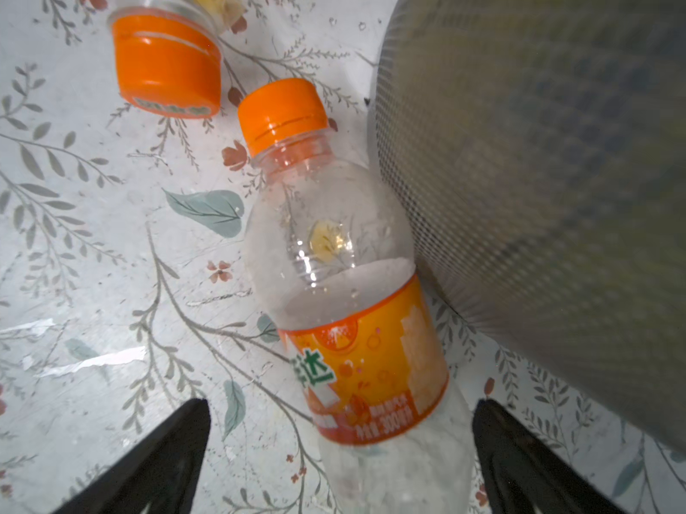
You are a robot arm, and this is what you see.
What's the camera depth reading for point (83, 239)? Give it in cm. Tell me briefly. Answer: 12cm, roughly.
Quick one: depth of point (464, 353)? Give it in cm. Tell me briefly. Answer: About 17cm from the camera.
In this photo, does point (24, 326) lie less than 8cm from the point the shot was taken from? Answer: No
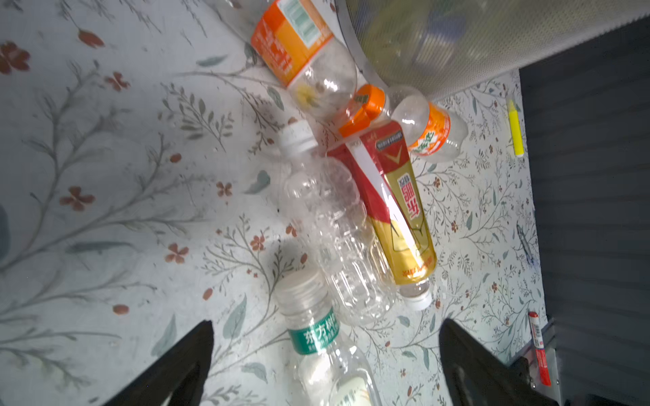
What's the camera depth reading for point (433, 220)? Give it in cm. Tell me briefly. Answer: 34cm, roughly.
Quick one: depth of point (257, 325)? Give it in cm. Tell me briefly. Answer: About 19cm from the camera.
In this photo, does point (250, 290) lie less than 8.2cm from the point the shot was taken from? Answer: No
